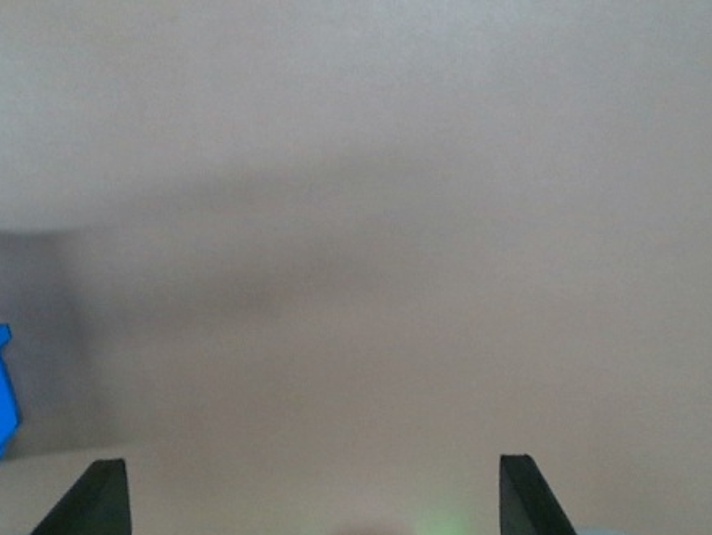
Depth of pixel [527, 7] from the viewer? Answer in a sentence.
It's about 60.4 cm away.
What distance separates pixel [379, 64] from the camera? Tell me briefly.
About 62.5 cm.
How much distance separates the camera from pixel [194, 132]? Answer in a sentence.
The depth is 64.9 cm.
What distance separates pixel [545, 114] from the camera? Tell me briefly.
Roughly 63.7 cm from the viewpoint.
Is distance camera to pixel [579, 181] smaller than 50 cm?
no
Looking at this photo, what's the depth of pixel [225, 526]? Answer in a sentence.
That's 81.1 cm.
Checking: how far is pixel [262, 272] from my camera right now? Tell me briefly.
About 69.8 cm from the camera.
